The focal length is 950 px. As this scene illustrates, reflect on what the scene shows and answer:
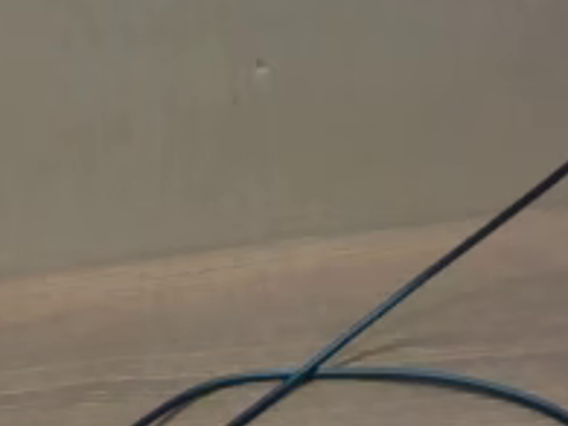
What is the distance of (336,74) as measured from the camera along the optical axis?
23.84 inches

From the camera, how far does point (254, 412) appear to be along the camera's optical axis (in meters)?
0.454

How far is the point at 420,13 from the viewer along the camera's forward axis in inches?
23.53

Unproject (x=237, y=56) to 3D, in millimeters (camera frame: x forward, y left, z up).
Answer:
(597, 31, 94)

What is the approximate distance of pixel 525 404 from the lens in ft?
1.466

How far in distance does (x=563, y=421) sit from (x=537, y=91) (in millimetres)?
246

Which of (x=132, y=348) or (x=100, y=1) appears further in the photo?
(x=100, y=1)

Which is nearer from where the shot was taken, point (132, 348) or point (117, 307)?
point (132, 348)

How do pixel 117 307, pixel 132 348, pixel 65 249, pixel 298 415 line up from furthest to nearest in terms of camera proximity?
pixel 65 249 → pixel 117 307 → pixel 132 348 → pixel 298 415

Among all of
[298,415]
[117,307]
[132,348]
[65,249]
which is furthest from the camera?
[65,249]

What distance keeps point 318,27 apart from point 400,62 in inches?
2.08

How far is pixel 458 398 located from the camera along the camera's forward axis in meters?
0.455

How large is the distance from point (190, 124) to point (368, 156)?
112mm

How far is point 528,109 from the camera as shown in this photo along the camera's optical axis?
0.622 meters

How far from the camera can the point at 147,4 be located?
1.907ft

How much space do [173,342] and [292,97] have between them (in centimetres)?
17.5

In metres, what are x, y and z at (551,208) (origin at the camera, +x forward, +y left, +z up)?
(0.641, -0.157, 0.001)

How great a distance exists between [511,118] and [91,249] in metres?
0.270

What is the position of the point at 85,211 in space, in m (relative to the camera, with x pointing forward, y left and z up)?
(0.623, 0.131, 0.002)

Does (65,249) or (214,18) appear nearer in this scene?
(214,18)

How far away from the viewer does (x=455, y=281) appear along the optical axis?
1.853 feet

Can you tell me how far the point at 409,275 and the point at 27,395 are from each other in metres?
0.229

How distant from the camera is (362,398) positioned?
0.460 m
